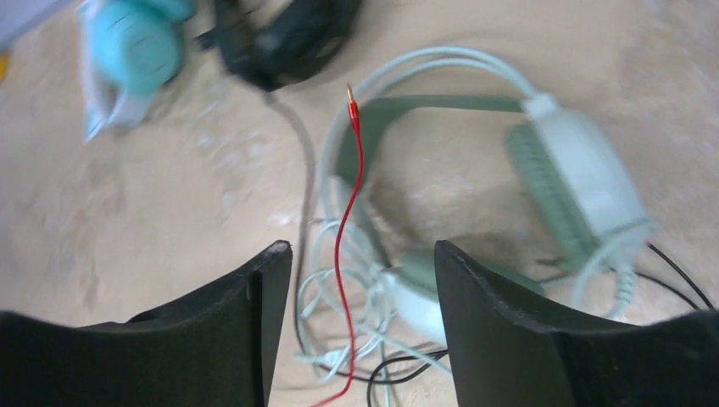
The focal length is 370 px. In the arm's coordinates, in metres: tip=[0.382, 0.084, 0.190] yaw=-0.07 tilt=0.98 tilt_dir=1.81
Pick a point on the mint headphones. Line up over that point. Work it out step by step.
Mint headphones: at (130, 37)
Going straight down, the gripper lands at: (450, 230)
Gap right in the image: about -0.292 m
Gap up in the image: about 0.188 m
Image right, in the arm's axes = (cos(yaw), sin(yaw)) = (cos(-0.07), sin(-0.07)) = (0.998, -0.070)
Image up, in the arm's axes = (-sin(yaw), cos(yaw)) = (0.070, 0.998)
Move = gap right * image right + gap up * image up = -0.292 * (0.998, -0.070) + 0.188 * (0.070, 0.998) = (-0.278, 0.208) m
Target = tip + move = (0.382, 0.084) + (-0.278, 0.208) = (0.104, 0.292) m
Distance to move = sqrt((-0.278)^2 + 0.208^2) = 0.347 m
Lined up to begin with (within 0.02 m)? 0.347 >= 0.02, so no
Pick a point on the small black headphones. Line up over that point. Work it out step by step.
Small black headphones: at (278, 55)
Going straight down, the gripper lands at: (450, 230)
Gap right in the image: about -0.120 m
Gap up in the image: about 0.141 m
Image right, in the arm's axes = (cos(yaw), sin(yaw)) = (cos(-0.07), sin(-0.07)) = (0.998, -0.070)
Image up, in the arm's axes = (-sin(yaw), cos(yaw)) = (0.070, 0.998)
Move = gap right * image right + gap up * image up = -0.120 * (0.998, -0.070) + 0.141 * (0.070, 0.998) = (-0.110, 0.149) m
Target = tip + move = (0.382, 0.084) + (-0.110, 0.149) = (0.272, 0.233) m
Distance to move = sqrt((-0.110)^2 + 0.149^2) = 0.185 m
Lined up to begin with (within 0.02 m)? 0.185 >= 0.02, so no
